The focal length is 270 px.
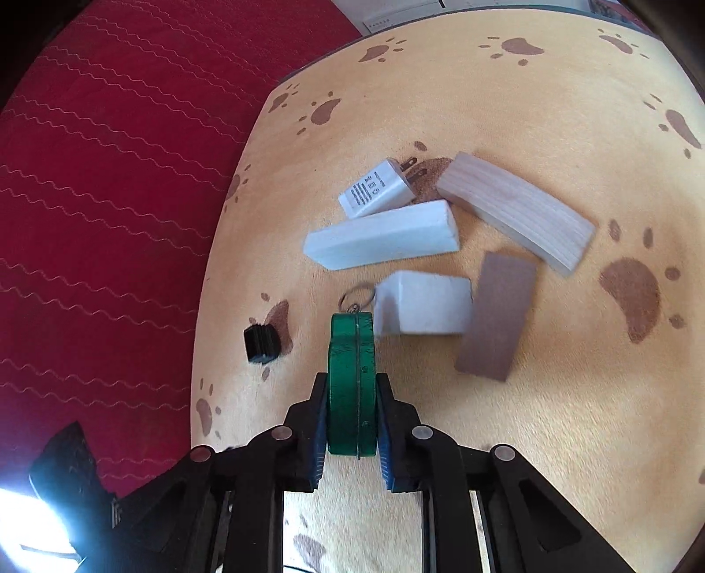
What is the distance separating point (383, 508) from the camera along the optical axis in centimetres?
13.8

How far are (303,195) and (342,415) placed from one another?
0.193 metres

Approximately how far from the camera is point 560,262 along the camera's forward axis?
100mm

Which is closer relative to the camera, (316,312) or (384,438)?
(384,438)

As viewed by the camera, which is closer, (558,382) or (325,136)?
(558,382)

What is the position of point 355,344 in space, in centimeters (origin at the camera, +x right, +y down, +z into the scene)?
(0.0, 1.4, 11.0)

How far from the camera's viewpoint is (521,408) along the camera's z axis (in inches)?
4.37

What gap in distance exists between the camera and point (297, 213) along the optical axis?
22.2 centimetres

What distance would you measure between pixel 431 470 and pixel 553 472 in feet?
0.316

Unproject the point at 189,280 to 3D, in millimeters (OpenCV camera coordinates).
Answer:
(-207, -38, 295)

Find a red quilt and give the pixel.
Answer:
(97, 185)

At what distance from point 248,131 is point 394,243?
0.390 meters

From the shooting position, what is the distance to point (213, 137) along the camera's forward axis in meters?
0.308

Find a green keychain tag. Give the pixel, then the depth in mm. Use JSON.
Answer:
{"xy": [353, 379], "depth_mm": 103}

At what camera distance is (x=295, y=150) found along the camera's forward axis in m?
0.246

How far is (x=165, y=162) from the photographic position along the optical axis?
0.252 m

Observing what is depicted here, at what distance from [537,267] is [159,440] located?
1.348 feet

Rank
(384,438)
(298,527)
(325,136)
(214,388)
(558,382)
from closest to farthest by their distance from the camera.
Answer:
(384,438) < (558,382) < (298,527) < (325,136) < (214,388)

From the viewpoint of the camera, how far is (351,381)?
0.102 meters
